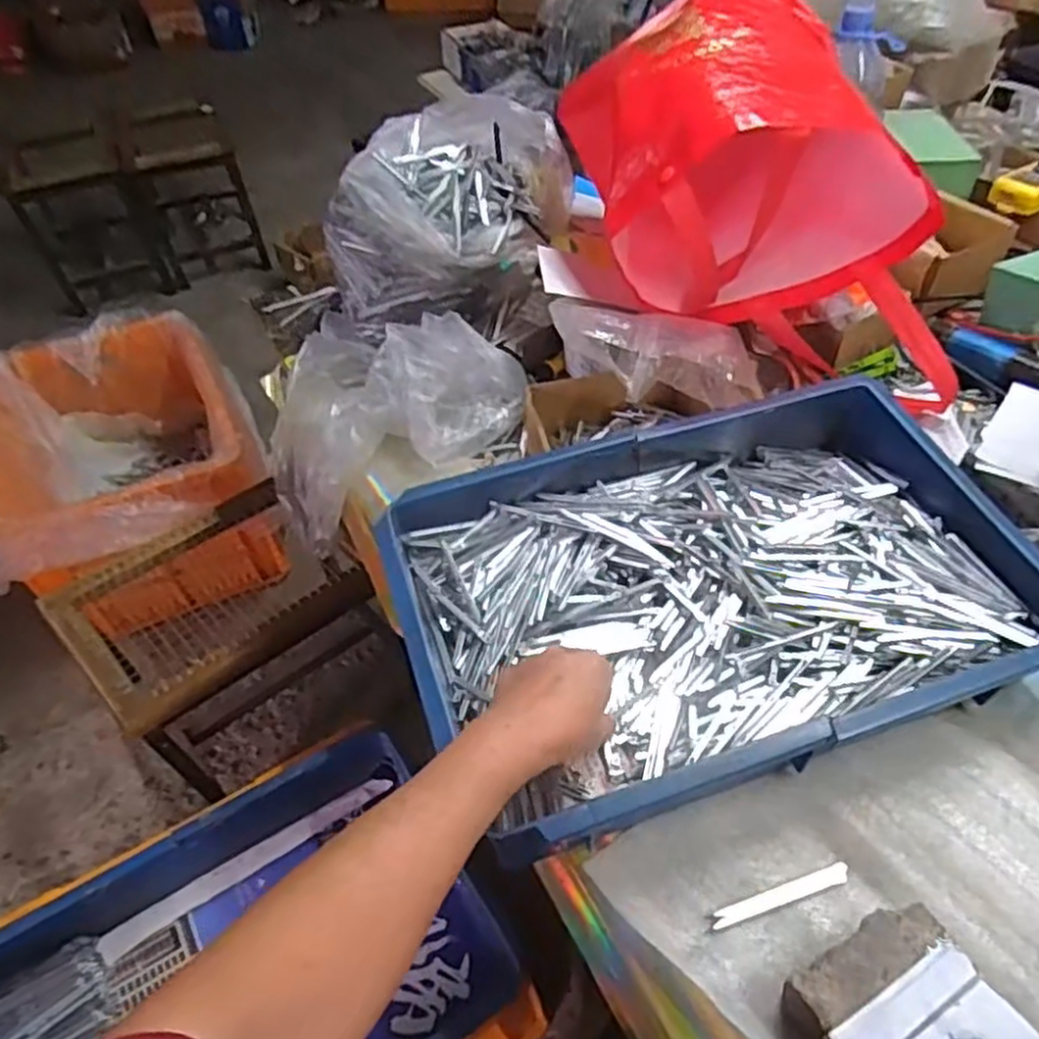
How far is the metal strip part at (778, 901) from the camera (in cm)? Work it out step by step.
Endpoints: (709, 925), (847, 870)
Actual span ~ 9.2 cm
Span in pixels = sqrt((847 - 709)**2 + (925 - 870)**2) = 149 px
Focal length ~ 750 px
Depth = focal length * actual span / span in pixels = 750 * 9.2 / 149 = 46.3 cm
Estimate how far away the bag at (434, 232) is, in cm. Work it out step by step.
Endpoints: (324, 218), (568, 217)
Actual span ~ 24.7 cm
Span in pixels = sqrt((568 - 324)**2 + (218 - 217)**2) = 244 px
Depth = focal length * actual span / span in pixels = 750 * 24.7 / 244 = 75.9 cm
